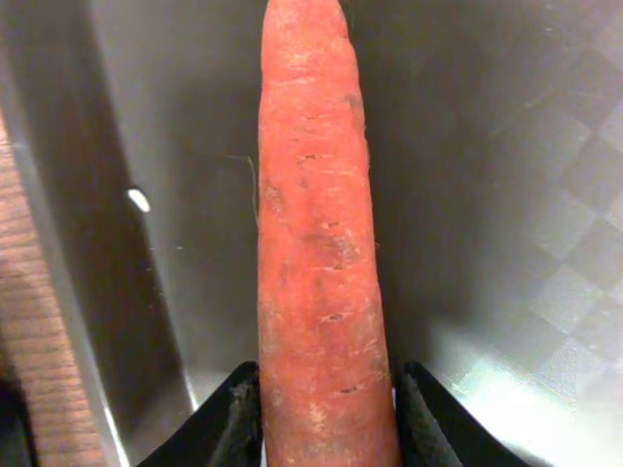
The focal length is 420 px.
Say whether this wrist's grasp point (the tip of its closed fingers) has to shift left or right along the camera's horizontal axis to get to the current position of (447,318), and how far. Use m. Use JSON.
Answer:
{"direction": "right", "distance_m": 0.028}

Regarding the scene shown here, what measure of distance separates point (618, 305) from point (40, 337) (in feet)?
0.461

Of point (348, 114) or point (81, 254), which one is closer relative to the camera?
point (348, 114)

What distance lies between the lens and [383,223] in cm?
9.4

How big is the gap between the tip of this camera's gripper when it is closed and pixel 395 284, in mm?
27

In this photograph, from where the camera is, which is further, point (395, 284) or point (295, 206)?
point (395, 284)

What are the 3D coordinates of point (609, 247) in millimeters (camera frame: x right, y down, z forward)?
(66, 3, 89)

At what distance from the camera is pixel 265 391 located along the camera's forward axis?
7.9cm

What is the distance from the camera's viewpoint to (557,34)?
0.083m

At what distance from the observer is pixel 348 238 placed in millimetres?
73

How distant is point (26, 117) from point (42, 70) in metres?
0.011

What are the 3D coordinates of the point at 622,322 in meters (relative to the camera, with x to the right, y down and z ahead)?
(0.071, 0.020, 0.092)

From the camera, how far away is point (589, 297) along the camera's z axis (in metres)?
0.092

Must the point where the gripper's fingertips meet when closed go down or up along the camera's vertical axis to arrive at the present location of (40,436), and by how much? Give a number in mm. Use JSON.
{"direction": "down", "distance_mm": 21}

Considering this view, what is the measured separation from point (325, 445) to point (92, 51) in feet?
0.311

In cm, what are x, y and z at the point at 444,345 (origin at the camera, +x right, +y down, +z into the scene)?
(3.1, 2.6, 9.7)

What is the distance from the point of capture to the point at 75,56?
94 millimetres

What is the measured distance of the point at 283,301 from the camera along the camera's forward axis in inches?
2.93

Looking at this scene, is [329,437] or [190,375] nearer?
[329,437]

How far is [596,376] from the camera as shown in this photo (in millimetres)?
94

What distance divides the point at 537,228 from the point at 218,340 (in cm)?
7.8

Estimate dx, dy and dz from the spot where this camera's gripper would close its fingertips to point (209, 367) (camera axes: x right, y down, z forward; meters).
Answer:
(-0.028, -0.001, 0.010)

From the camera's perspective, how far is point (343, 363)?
73 mm

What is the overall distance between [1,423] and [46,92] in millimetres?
84

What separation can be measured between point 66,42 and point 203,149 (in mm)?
37
